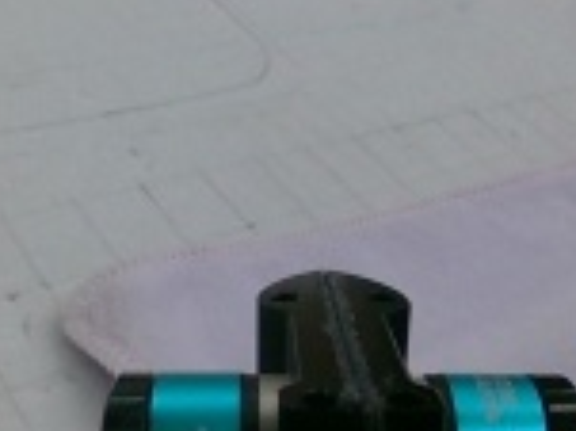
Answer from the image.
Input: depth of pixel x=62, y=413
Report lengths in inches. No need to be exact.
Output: 6 in
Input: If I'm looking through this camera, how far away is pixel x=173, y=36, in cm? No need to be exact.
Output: 29 cm
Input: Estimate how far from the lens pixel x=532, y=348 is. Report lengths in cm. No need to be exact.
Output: 21 cm
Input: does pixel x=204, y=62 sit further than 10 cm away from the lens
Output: yes
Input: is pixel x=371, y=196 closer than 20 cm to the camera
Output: no
